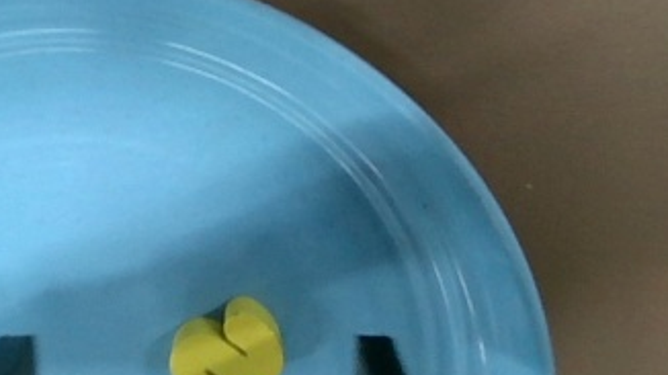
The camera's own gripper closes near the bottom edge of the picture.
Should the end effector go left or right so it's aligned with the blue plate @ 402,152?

right

